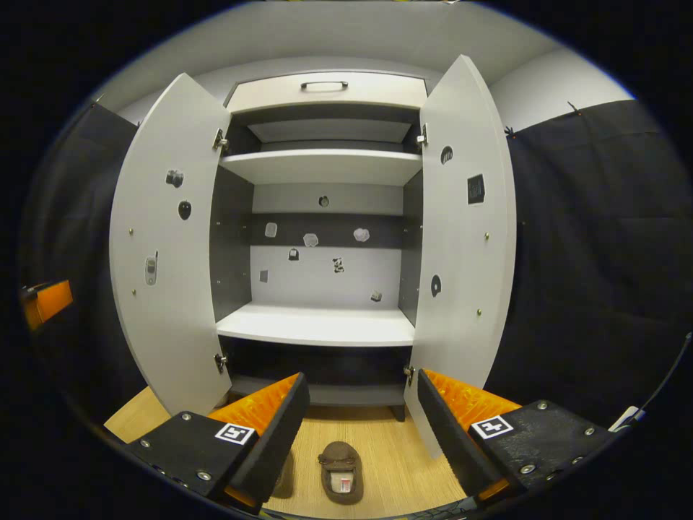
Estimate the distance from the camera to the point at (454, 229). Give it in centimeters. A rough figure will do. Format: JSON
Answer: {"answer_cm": 33}
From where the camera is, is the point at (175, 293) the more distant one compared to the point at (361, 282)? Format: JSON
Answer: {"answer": false}
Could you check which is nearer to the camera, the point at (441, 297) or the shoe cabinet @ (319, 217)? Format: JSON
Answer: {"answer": "point at (441, 297)"}
